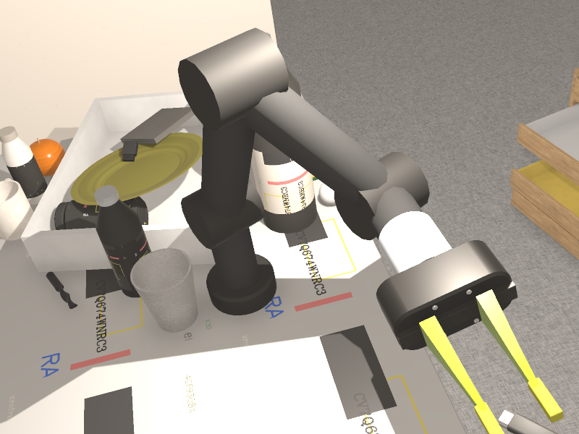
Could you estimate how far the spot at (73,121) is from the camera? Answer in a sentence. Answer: It's 1660 millimeters away.
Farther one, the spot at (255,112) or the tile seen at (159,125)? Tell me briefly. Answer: Farther: the tile seen at (159,125)
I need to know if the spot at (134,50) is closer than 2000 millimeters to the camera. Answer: Yes.
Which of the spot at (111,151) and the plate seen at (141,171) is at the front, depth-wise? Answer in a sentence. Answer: The closer one is the plate seen at (141,171).
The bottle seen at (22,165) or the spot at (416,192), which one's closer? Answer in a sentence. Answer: That would be the spot at (416,192).
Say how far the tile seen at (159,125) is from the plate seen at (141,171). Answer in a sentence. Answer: It's about 121 millimeters.
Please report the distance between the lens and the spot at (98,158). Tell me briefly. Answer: Depth: 1290 millimeters.
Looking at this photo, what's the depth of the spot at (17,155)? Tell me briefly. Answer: 1144 millimeters or so.
